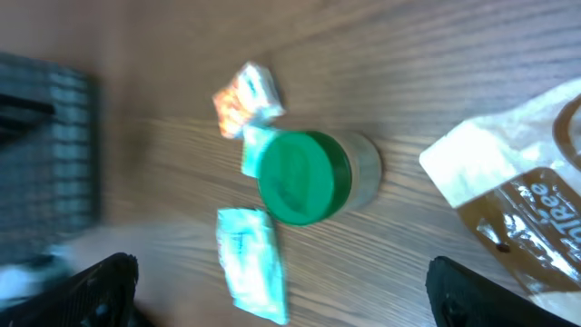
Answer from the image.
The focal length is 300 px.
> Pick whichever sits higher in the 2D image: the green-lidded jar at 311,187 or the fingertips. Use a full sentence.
In the 2D image, the green-lidded jar at 311,187 appears higher than the fingertips.
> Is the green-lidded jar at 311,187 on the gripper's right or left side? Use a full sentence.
The lateral correction needed for the green-lidded jar at 311,187 is to the right.
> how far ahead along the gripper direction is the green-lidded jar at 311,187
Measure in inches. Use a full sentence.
The remaining forward travel before the fingers are even with the green-lidded jar at 311,187 is 3.7 inches.
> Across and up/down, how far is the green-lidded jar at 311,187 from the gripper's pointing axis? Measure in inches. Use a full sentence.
Aligning the claw with the green-lidded jar at 311,187 in the end effector's frame takes 0.6 inches right and 0.9 inches down.
